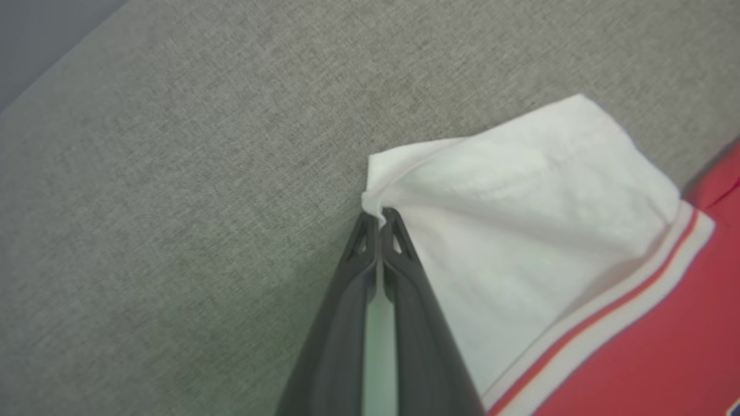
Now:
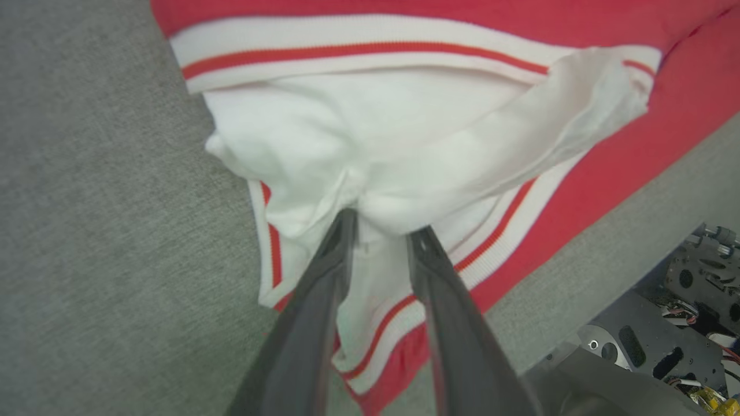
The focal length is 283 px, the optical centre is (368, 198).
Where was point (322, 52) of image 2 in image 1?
out of view
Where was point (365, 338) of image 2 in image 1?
out of view
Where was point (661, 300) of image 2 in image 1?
out of view
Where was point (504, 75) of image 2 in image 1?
out of view
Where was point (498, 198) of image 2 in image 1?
out of view
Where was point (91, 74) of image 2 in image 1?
out of view
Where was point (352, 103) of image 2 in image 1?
out of view
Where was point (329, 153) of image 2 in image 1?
out of view
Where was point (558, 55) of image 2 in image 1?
out of view
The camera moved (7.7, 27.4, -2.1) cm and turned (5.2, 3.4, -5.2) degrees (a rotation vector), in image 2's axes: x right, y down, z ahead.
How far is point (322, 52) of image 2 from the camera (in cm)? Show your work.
Same point in image 1: out of view, so can't triangulate
Depth by eye ≈ 9.4 cm
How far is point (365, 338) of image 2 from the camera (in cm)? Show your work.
Same point in image 1: out of view, so can't triangulate
Depth by eye ≈ 10.4 cm
